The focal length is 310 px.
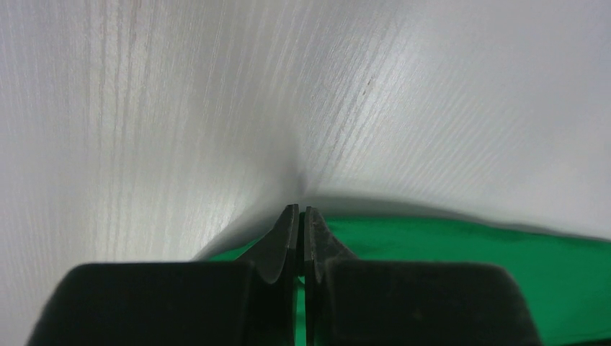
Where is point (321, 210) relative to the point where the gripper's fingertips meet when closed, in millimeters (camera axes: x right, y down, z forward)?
(12, 1, 19)

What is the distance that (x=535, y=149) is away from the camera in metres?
0.159

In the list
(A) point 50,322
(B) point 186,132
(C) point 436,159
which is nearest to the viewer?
(A) point 50,322

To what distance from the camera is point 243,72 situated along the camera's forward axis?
0.388 ft

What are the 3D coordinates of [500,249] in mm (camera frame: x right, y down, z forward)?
(126, 49, 200)

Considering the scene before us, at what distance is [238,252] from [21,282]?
125 millimetres

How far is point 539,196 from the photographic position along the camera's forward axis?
18.1 cm

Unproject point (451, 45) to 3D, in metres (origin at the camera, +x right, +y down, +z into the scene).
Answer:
(0.057, -0.050, 0.122)

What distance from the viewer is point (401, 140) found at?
14.6cm

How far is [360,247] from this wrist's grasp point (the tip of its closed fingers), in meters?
0.052

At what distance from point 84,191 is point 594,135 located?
0.828 feet

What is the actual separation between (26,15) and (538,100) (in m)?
0.202

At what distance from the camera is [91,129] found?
12.5cm

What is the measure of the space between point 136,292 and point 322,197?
5.24 inches

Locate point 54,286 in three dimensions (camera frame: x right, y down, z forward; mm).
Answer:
(-148, 67, 182)

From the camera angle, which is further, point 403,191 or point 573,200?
point 573,200

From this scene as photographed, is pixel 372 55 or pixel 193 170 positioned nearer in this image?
pixel 372 55

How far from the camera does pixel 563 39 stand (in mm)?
125

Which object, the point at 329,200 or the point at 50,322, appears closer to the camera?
the point at 50,322

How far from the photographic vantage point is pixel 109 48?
0.355ft

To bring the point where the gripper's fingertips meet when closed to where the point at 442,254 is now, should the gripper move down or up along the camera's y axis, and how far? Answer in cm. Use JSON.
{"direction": "down", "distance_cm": 3.2}

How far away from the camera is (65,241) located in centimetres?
16.1

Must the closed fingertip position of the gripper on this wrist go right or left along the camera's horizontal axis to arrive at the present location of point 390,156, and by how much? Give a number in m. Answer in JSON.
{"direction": "right", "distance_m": 0.044}

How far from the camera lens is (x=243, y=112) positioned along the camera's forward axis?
0.128 m

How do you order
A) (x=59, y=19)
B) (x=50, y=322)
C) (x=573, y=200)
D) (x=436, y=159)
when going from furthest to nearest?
(x=573, y=200) → (x=436, y=159) → (x=59, y=19) → (x=50, y=322)

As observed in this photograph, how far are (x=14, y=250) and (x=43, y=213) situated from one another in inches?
1.39

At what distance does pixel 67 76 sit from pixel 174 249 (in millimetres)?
99
